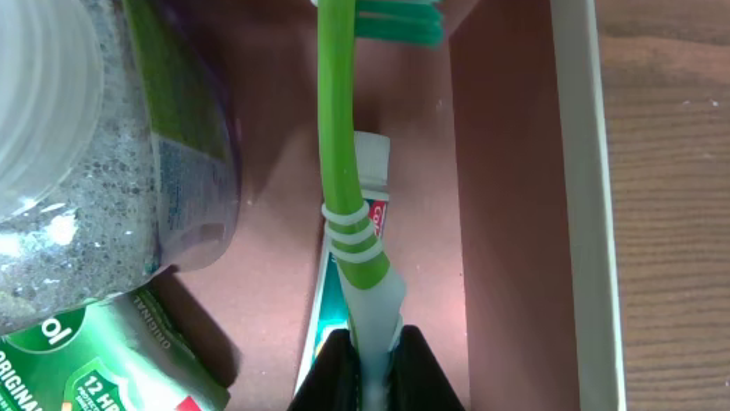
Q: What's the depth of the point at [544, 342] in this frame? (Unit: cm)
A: Its depth is about 11.8 centimeters.
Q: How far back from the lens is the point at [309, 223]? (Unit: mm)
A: Looks like 173 millimeters.
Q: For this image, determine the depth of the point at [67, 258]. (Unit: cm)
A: 7.0 centimeters.
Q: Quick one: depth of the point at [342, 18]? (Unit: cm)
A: Around 7.1 centimeters.
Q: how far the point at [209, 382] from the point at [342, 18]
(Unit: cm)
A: Estimated: 13.1 centimeters.
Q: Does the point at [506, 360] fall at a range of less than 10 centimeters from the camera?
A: no
